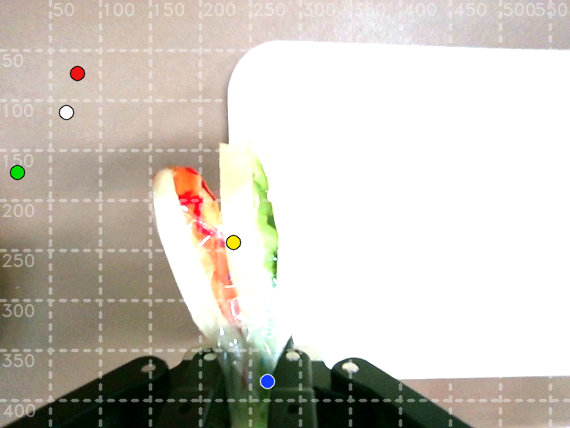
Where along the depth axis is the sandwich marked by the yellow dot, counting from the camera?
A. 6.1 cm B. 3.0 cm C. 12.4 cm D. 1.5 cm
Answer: C
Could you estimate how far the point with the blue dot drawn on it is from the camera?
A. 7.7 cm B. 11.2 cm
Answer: B
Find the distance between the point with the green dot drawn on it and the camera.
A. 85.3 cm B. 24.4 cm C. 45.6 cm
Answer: B
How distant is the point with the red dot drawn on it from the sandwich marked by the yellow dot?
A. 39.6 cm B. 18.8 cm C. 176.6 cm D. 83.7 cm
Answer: B
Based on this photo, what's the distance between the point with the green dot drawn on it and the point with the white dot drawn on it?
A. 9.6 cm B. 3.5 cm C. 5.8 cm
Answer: C
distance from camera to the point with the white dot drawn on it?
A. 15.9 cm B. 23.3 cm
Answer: B
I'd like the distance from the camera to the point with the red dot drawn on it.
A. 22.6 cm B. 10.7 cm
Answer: A
